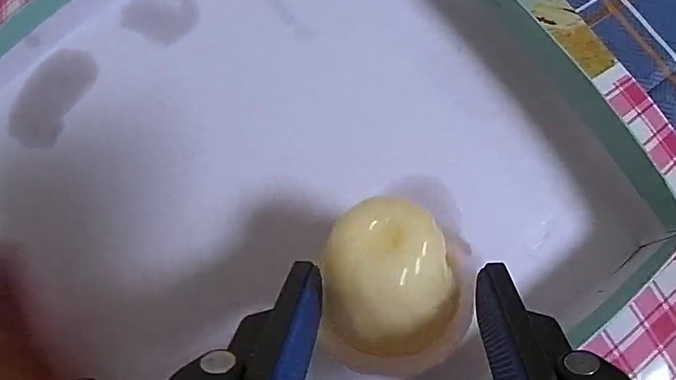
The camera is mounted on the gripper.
the depth move for the white tray @ (290, 46) to reach the round yellow snack, relative to the camera, is closer
the on-screen vertical direction for getting the round yellow snack to the white tray @ (290, 46) is up
